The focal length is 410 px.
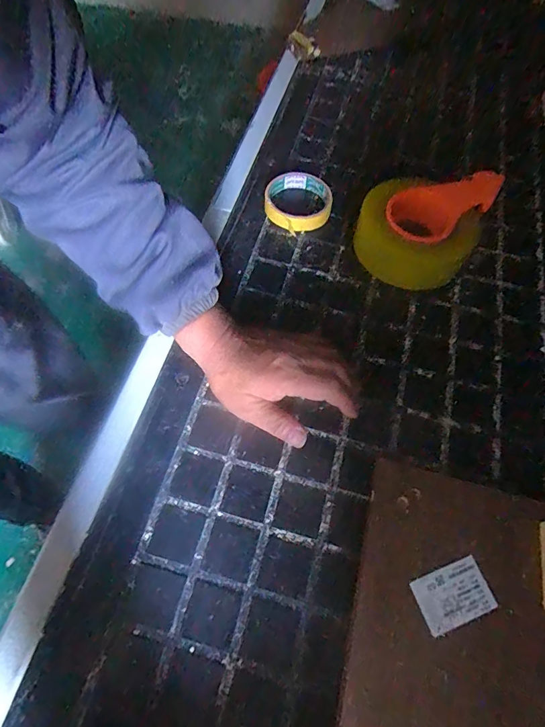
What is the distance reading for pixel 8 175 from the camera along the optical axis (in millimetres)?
304

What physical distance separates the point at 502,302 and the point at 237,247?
1.117 feet

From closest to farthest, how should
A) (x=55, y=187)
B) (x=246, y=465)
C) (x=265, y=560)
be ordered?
(x=55, y=187) < (x=265, y=560) < (x=246, y=465)

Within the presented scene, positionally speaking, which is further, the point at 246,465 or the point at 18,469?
the point at 18,469

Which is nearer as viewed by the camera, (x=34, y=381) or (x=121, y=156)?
(x=121, y=156)

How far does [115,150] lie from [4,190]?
0.090 metres

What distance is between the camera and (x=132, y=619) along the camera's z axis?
0.334 m

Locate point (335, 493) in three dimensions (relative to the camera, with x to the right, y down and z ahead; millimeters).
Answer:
(59, 122, 383)

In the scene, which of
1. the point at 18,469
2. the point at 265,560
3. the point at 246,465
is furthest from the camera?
the point at 18,469

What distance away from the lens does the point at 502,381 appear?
1.487 feet

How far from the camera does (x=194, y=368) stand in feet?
1.429

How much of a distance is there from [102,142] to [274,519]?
344 millimetres

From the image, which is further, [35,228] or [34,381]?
[34,381]

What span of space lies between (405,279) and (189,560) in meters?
0.400

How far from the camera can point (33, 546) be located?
1.207 meters

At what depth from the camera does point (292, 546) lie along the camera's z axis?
0.362 m

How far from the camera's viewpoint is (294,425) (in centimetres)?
37.7

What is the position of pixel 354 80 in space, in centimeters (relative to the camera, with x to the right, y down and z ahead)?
(14.1, -49.0, 70.8)

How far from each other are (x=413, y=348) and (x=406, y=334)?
1.8 centimetres

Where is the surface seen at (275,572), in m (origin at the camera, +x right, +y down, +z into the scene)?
(0.003, 0.180, 0.353)

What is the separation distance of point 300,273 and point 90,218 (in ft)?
0.827

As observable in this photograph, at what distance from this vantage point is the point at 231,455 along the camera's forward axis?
397mm

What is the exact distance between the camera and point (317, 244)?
1.721 feet
